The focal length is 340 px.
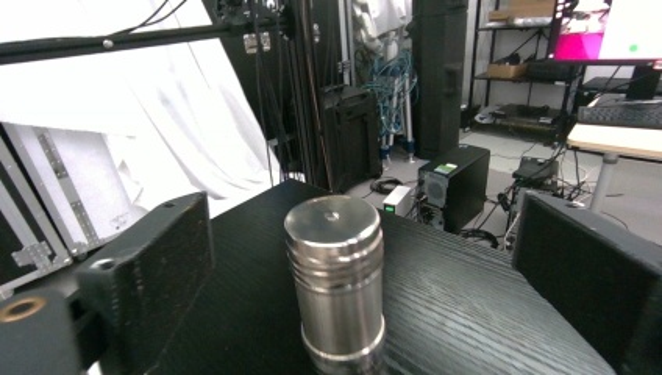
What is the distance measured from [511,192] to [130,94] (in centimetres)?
174.5

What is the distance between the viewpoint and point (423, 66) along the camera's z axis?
86.40 inches

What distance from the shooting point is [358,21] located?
7.967 feet

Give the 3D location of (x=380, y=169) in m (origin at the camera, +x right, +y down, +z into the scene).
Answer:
(0.343, -0.117, 2.364)

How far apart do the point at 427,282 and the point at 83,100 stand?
5.464 ft

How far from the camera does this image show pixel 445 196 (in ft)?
5.068

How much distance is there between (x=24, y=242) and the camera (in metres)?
1.445

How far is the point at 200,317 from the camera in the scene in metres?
0.205

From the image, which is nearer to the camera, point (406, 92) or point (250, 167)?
point (250, 167)

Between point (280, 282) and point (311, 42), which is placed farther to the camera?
point (311, 42)

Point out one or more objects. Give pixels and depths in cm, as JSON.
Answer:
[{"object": "ribbed steel cylinder", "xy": [336, 288], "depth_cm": 13.6}, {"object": "small black raised table", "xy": [476, 311], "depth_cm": 19.0}]

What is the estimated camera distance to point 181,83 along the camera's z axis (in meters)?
1.657

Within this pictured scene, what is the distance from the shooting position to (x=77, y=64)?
136.4cm

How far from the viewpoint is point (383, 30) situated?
251.4cm

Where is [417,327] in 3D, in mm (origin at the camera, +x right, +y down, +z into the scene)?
(47, 77, 185)

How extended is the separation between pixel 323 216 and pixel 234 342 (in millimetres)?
99

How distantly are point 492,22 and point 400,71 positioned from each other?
1013 mm

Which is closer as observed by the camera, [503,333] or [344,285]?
[344,285]
